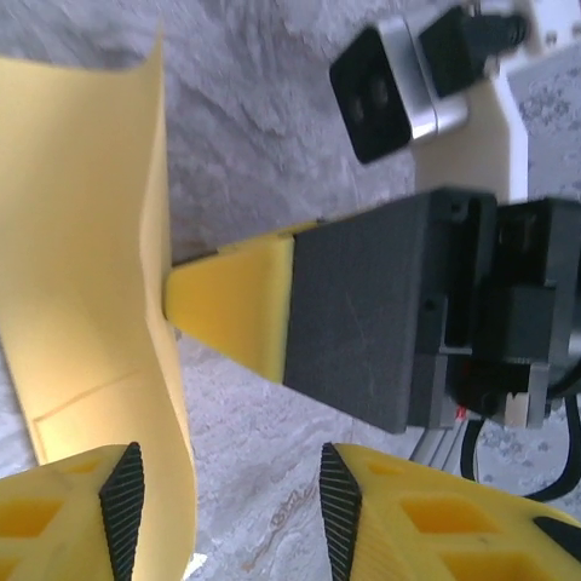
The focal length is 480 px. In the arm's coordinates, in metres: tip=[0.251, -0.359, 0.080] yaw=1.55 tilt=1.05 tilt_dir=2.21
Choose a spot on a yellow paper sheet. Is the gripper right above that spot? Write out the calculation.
Yellow paper sheet: pixel (56, 150)
Where the gripper would land: (38, 431)
Gap right in the image ≈ 0.000 m
Gap up in the image ≈ 0.081 m
Image right, in the arm's axes = (cos(yaw), sin(yaw)) = (cos(1.55), sin(1.55)) = (0.021, 1.000)
Image up, in the arm's axes = (-sin(yaw), cos(yaw)) = (-1.000, 0.021)
Move = gap right · image right + gap up · image up = 0.000 · (0.021, 1.000) + 0.081 · (-1.000, 0.021) = (-0.081, 0.002) m
Goal = tip + move = (0.251, -0.359) + (-0.081, 0.002) = (0.170, -0.357) m
Length of the move = √((-0.081)² + 0.002²) = 0.081 m
Lined up (within 0.02 m)? 0.081 ≥ 0.02, so no
